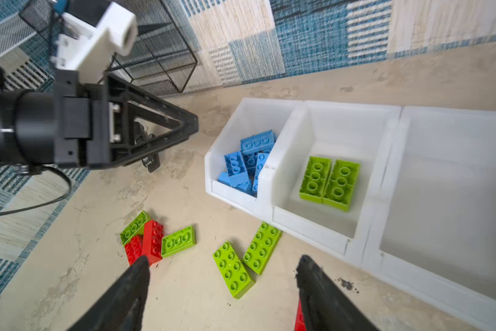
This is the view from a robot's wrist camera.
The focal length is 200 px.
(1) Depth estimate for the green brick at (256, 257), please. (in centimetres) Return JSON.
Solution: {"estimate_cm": 28.8}
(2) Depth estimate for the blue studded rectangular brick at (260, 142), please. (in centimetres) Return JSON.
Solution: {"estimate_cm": 37.6}
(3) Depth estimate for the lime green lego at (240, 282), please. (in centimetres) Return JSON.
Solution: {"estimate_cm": 27.0}
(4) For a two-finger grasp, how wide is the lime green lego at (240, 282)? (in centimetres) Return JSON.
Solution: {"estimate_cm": 3.3}
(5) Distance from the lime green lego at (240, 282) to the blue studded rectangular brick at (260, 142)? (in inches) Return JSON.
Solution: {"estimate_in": 8.3}
